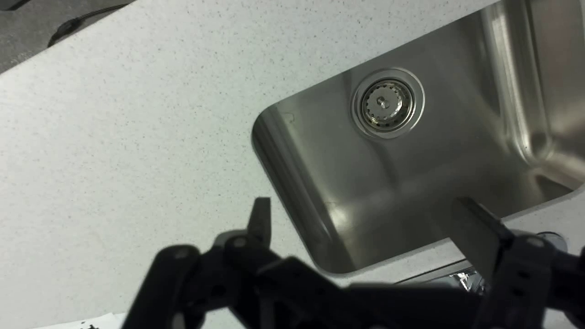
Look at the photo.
Find the true width of the round drain at pixel (389, 96). Tell me briefly.
The round drain at pixel (389, 96): about 0.116 metres.

i need the depth for the round drain at pixel (389, 96)
Tell me briefly.
0.547 metres, roughly.

